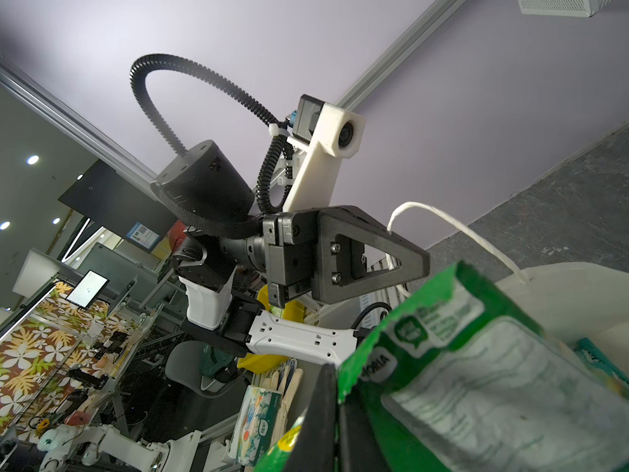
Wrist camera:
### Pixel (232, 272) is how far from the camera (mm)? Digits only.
285

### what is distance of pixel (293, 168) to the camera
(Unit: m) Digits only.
0.189

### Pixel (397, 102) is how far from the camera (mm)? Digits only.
493

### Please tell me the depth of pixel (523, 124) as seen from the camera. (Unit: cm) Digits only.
49.4

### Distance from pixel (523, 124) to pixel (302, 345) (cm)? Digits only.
57.9

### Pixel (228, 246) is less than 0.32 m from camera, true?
Yes.

